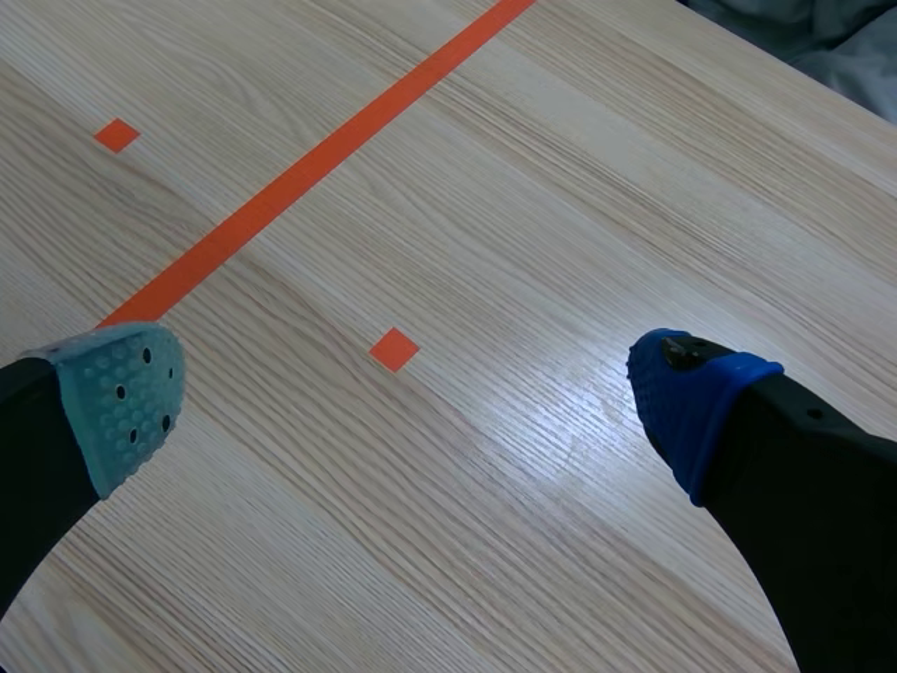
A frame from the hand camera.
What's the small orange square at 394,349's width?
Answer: 0.8 inches
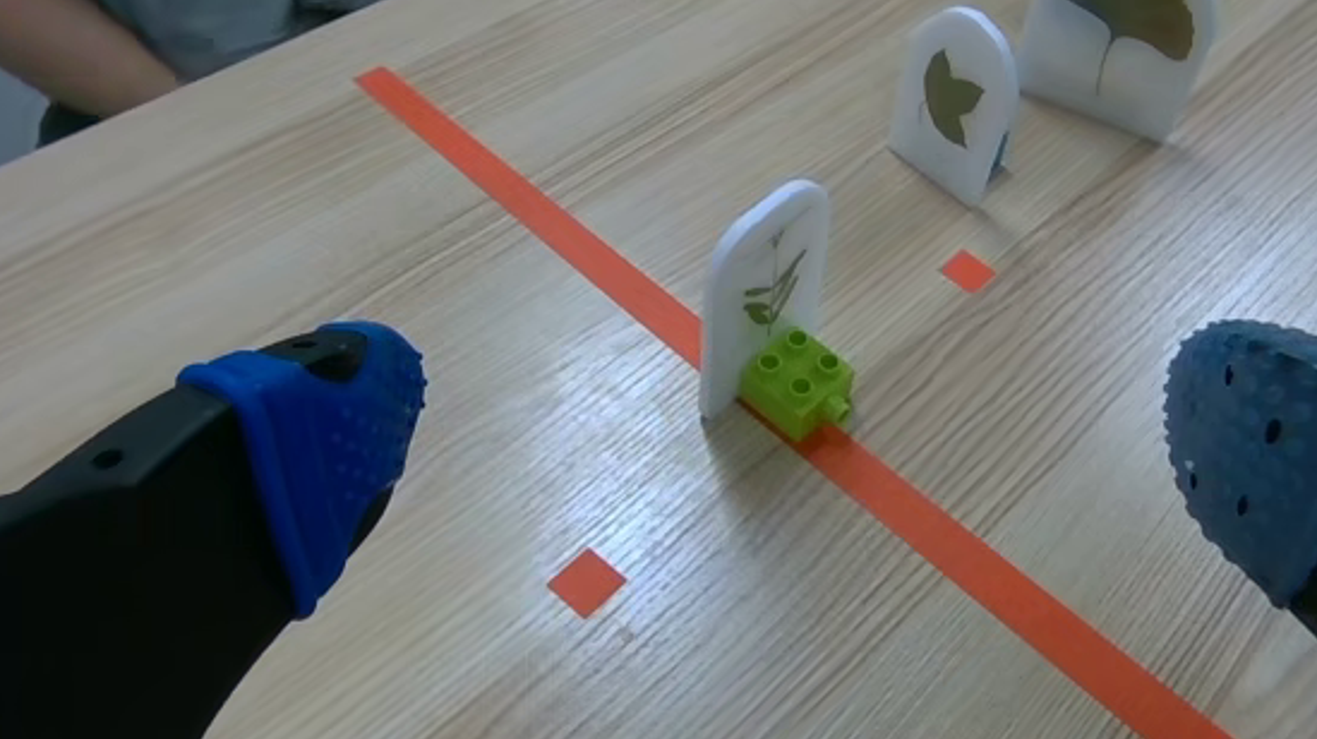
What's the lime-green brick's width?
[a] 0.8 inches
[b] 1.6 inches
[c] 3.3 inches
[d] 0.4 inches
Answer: [b]
